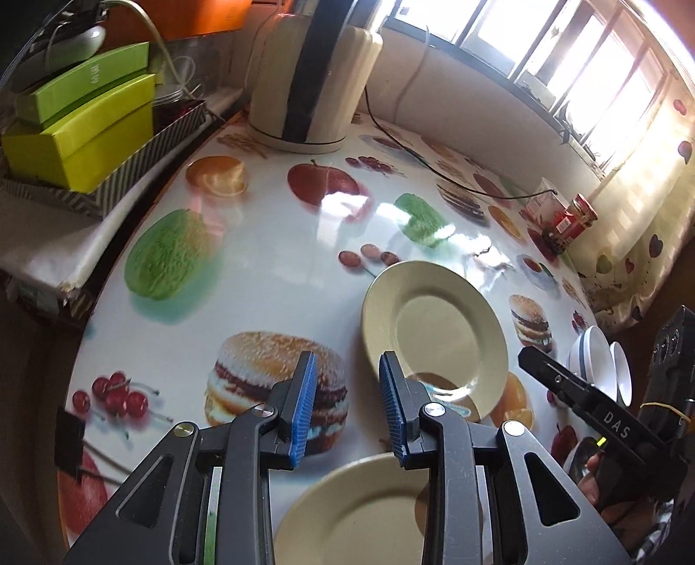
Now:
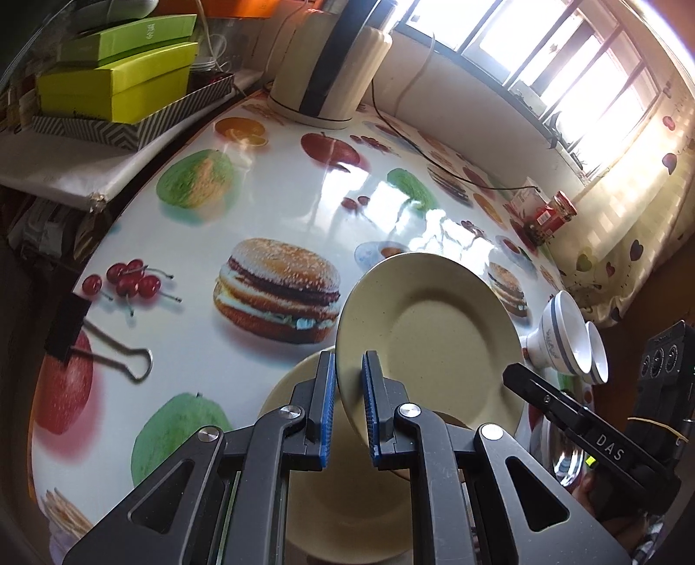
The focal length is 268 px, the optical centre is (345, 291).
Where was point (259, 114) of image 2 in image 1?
[237, 148]
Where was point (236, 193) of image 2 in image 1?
[214, 270]
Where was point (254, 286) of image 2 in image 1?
[248, 395]
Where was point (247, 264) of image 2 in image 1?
[237, 368]
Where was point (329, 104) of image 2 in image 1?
[317, 125]
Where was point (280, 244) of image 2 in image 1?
[272, 335]
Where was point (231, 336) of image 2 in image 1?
hidden
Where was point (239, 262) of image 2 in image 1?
[227, 368]
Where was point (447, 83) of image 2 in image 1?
[448, 81]
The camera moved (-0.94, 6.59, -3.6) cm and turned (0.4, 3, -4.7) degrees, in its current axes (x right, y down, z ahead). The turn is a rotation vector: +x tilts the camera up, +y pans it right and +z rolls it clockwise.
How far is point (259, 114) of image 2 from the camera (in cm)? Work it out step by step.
In image 1: (237, 148)
Lens distortion: too large to triangulate
Depth ≈ 30.4 cm
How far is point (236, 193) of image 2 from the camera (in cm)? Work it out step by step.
In image 1: (214, 270)
Lens distortion: too large to triangulate
Depth ≈ 21.9 cm
